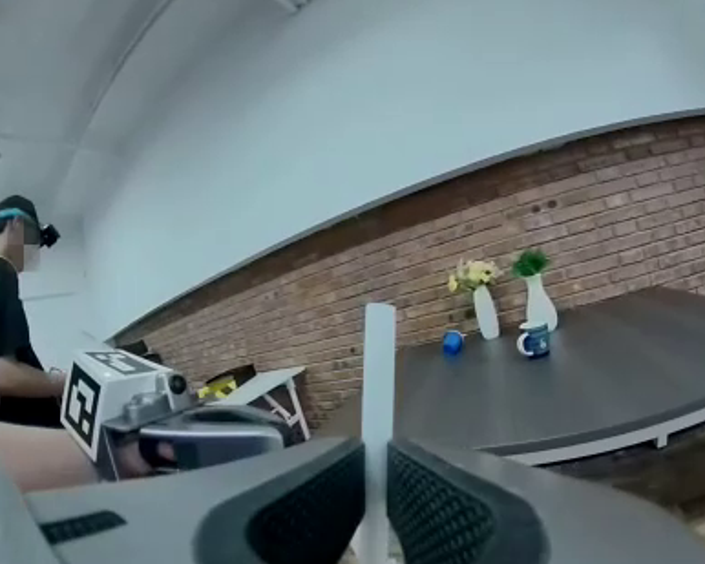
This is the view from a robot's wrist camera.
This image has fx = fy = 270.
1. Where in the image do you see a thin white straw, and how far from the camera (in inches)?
(378, 371), 4.0 inches
